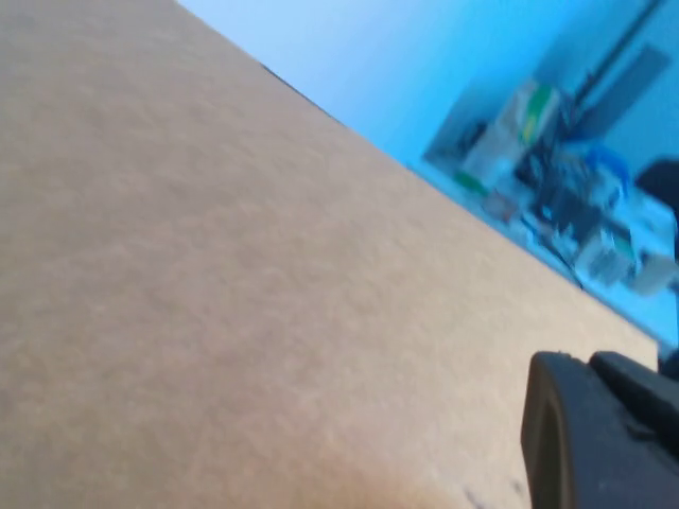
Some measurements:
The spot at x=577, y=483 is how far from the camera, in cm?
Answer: 6.0 cm, roughly.
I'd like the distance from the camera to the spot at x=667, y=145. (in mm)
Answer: Close to 1477 mm.
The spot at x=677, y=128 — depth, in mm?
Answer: The depth is 1458 mm.
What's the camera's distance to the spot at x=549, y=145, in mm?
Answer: Around 1452 mm.
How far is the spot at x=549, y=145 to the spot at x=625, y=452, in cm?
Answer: Around 148.1 cm, point to point.
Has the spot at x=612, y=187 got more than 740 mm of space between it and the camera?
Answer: Yes.
